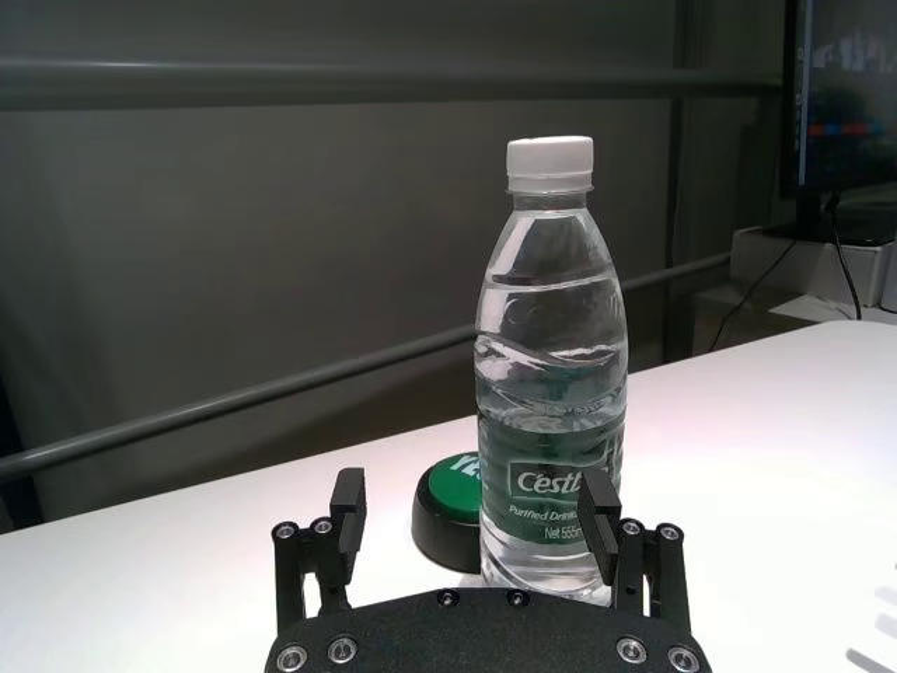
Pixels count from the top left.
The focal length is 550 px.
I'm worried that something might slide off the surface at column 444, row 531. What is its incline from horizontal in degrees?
78 degrees
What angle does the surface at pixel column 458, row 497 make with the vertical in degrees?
78 degrees
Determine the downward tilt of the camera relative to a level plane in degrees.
20 degrees
